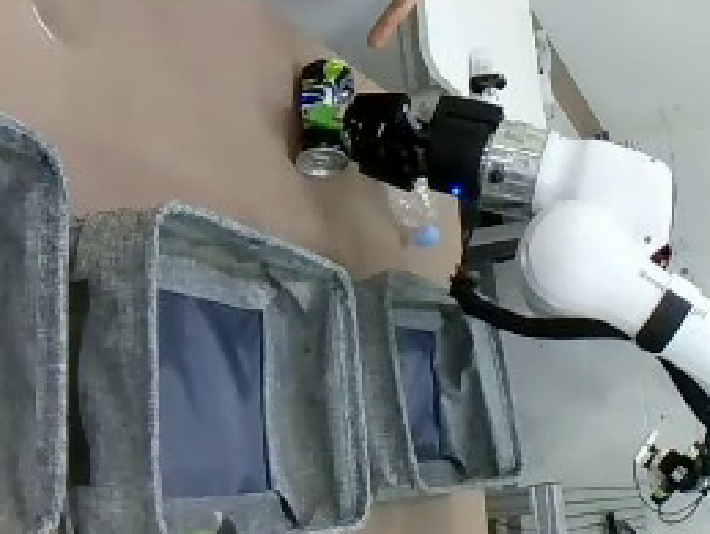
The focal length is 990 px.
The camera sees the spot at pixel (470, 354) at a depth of 1.157m.
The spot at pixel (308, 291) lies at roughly 0.855m from the camera.
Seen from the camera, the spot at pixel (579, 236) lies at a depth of 0.850m.
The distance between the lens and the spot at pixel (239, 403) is 0.800m.
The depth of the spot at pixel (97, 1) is 0.724m.
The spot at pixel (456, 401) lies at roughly 1.154m from the camera.
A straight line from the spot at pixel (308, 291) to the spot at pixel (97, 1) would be 0.302m long.
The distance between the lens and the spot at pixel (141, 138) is 0.749m.
